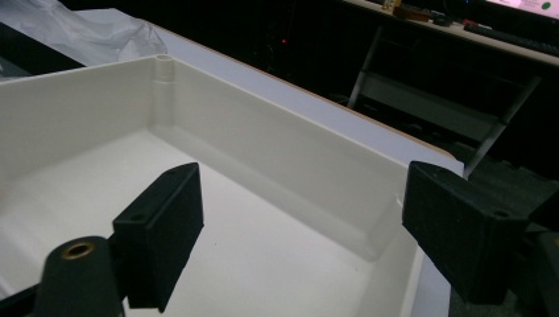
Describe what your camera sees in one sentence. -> Two black gripper fingers are open over an empty white tray on a table, with crumpled clear plastic behind it and a desk with a lit screen in the dark background.
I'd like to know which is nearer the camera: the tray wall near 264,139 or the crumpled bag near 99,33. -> tray wall
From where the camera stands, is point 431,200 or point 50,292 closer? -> point 50,292
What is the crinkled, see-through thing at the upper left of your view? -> It looks like a crumpled piece of clear plastic, such as a bag or sheet.
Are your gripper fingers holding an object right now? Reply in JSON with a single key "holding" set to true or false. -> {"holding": false}
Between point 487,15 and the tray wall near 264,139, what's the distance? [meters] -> 1.659
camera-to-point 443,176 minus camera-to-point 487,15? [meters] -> -1.304
